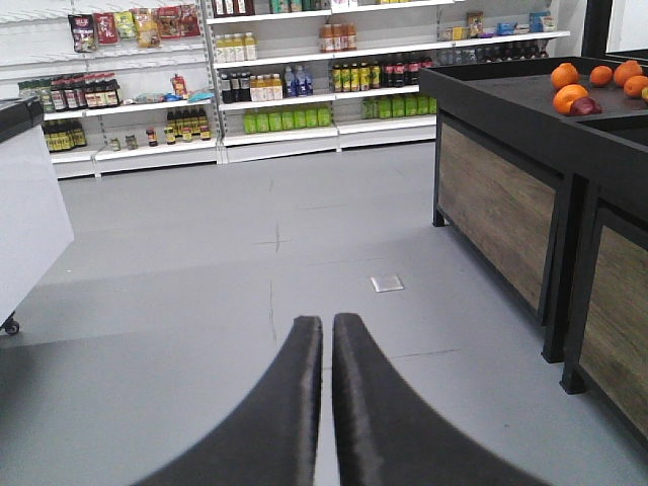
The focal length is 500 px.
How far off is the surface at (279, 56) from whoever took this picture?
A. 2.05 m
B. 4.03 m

B

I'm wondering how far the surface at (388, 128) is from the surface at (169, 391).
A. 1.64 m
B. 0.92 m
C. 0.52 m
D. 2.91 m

D

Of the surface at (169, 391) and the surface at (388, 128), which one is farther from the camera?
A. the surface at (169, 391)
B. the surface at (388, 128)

B

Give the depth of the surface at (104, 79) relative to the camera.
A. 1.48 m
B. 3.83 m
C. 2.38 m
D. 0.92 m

B

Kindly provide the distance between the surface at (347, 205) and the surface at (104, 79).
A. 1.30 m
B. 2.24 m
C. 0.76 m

B

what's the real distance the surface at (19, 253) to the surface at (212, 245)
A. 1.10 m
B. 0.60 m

A

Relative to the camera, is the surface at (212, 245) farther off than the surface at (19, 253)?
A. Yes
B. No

A

